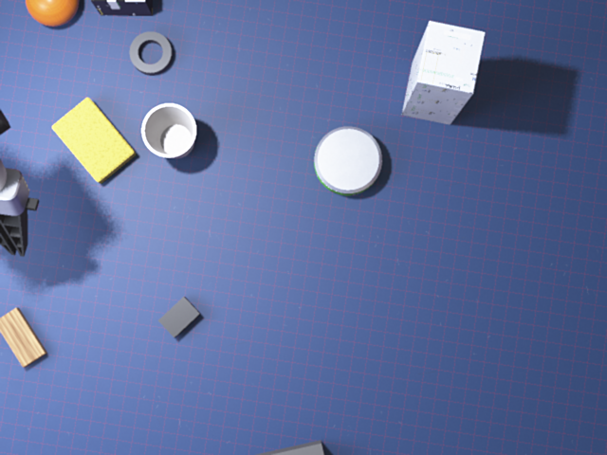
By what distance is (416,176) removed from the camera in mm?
1536

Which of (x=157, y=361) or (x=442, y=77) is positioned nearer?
(x=442, y=77)

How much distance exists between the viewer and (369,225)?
1531mm

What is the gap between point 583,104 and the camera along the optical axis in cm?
154.3

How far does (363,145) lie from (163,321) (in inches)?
13.18

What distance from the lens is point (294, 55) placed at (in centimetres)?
154.8

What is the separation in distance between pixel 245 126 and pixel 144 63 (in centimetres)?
15.0

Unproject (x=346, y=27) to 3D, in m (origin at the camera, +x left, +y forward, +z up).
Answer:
(-0.056, 1.551, 0.260)

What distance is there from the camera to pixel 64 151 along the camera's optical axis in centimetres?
153.9

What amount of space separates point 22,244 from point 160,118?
0.246 m

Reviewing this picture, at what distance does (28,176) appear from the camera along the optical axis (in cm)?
153.6

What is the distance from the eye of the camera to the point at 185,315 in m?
1.504

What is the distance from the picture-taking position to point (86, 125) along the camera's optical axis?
151.3cm

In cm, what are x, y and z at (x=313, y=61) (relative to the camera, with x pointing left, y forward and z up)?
(-1.3, 154.7, 21.5)

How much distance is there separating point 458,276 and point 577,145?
228 mm

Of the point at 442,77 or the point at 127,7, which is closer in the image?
the point at 442,77

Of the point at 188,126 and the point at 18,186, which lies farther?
the point at 188,126

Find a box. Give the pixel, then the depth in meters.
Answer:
(443, 72), 1.328 meters
